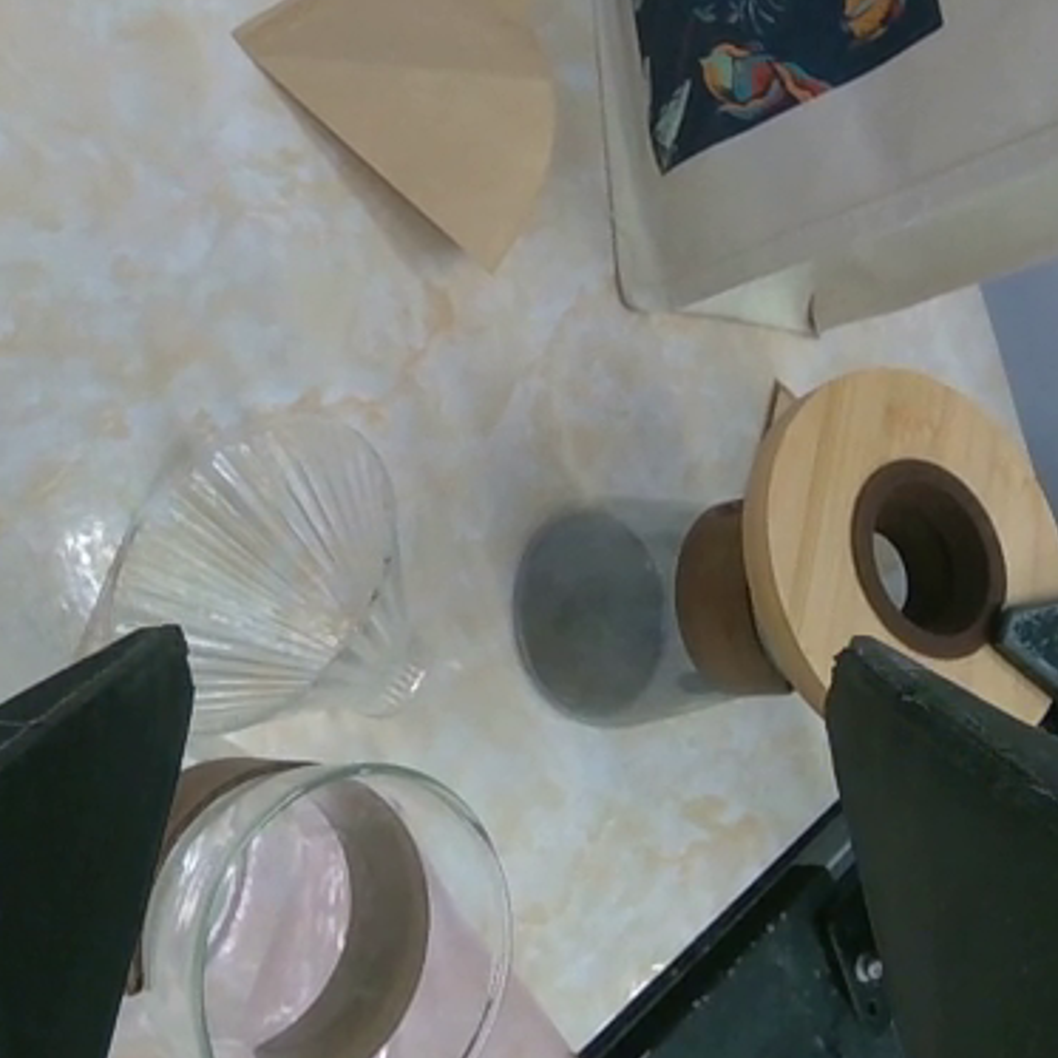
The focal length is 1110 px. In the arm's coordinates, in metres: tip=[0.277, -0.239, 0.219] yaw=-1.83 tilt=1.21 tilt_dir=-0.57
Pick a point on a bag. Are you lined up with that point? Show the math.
Bag: at (1050, 46)
Going straight down, the gripper lands at: (35, 722)
Error right in the picture ≈ 0.233 m
Error up in the picture ≈ 0.213 m
Picture right, in the arm's axes = (cos(yaw), sin(yaw)) = (cos(-1.83), sin(-1.83)) = (-0.256, -0.967)
Picture up, in the arm's axes = (-sin(yaw), cos(yaw)) = (0.967, -0.256)
Move = error right × picture right + error up × picture up = 0.233 × (-0.256, -0.967) + 0.213 × (0.967, -0.256) = (0.146, -0.280) m
Goal = tip + move = (0.277, -0.239) + (0.146, -0.280) = (0.423, -0.519) m
Distance to move = √(0.146² + (-0.280)²) = 0.316 m
Lined up (within 0.02 m)? 0.316 ≥ 0.02, so no
